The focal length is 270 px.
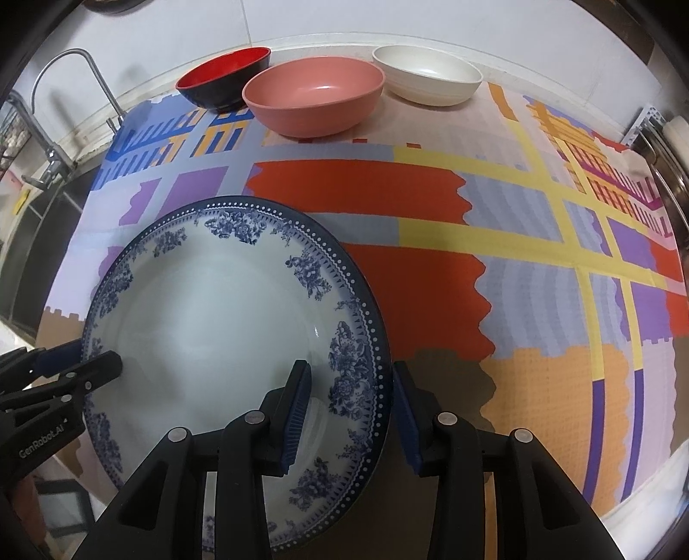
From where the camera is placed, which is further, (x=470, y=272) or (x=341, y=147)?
(x=341, y=147)

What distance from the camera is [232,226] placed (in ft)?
0.472

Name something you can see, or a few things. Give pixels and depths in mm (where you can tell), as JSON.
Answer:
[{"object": "curved tap", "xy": [95, 71]}, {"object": "patterned counter mat", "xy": [495, 241], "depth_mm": 165}]

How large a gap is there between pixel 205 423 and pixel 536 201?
0.961ft

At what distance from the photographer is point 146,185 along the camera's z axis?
0.648ft

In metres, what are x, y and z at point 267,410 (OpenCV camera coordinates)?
(-0.027, 0.037, 0.079)

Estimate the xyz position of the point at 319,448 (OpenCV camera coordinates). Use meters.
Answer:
(-0.012, 0.064, 0.099)

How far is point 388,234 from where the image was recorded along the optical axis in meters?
0.166

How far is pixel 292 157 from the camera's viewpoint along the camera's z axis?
196 millimetres

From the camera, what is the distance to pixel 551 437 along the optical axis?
11.6 centimetres

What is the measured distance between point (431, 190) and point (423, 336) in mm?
111

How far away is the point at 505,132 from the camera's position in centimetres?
21.8

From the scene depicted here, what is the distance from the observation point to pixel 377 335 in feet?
0.374

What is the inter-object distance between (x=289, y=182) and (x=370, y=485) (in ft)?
0.676

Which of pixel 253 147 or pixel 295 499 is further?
pixel 253 147

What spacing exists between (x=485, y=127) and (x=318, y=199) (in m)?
0.211

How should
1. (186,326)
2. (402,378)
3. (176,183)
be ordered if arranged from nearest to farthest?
1. (402,378)
2. (186,326)
3. (176,183)

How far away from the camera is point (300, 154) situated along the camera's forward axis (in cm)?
19.7
